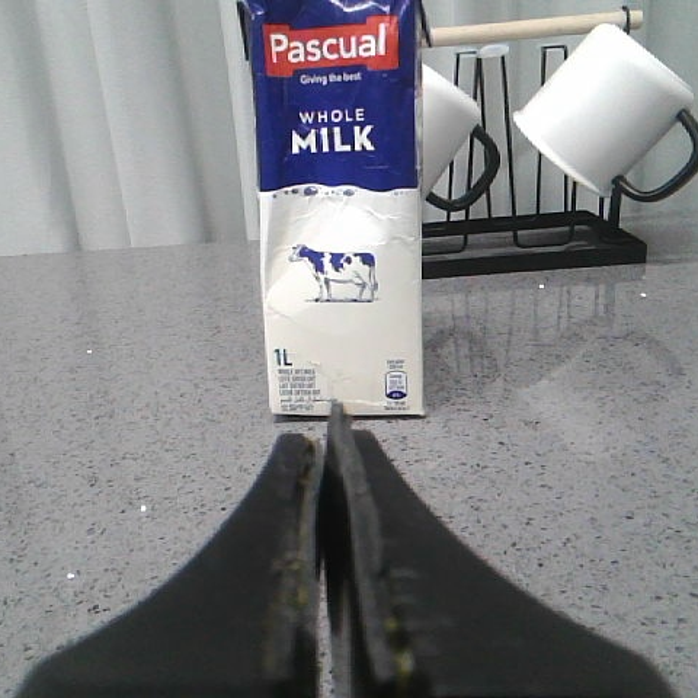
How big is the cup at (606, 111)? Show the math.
Real span ~ 11.6 cm
Opposite edges: (560, 68), (683, 183)
Span in the image = sqrt((683 - 560)**2 + (183 - 68)**2) = 168 px
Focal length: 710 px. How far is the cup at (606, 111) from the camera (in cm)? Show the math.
Distance = focal length * real span / span in the image = 710 * 11.6 / 168 = 49.0 cm
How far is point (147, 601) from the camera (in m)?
0.066
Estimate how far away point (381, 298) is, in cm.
32.2
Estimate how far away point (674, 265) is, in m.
0.543
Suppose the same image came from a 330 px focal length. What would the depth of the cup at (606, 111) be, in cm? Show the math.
Distance = focal length * real span / span in the image = 330 * 11.6 / 168 = 22.8 cm
